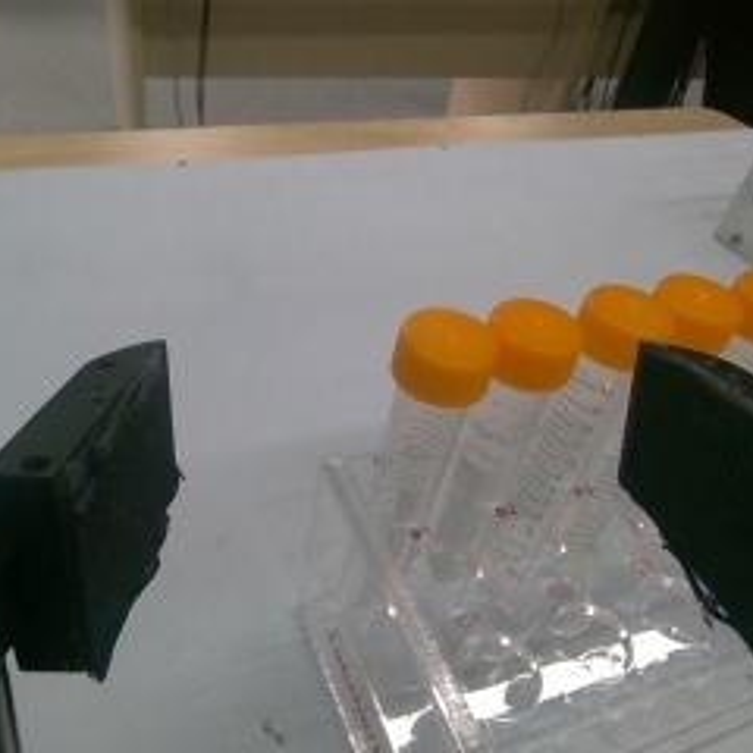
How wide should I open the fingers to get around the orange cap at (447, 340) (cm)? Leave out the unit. 2.0
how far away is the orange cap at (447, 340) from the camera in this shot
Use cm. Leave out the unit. 13.8
